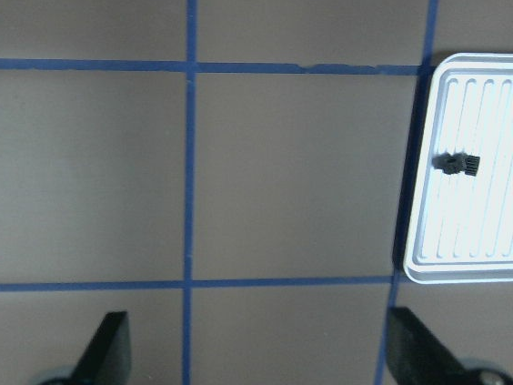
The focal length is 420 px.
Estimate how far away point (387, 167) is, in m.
0.459
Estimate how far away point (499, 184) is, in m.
0.471
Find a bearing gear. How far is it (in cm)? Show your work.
Pixel: (458, 163)
Edges: (432, 161), (478, 165)
Span in pixels = √((478 − 432)² + (165 − 161)²) = 46 px
Real span ≈ 4.7 cm
Depth = focal length × real span / span in pixels = 420 × 4.7 / 46 = 42.9 cm
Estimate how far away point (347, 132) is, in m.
0.445
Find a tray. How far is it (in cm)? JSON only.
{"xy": [477, 243], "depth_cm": 48.9}
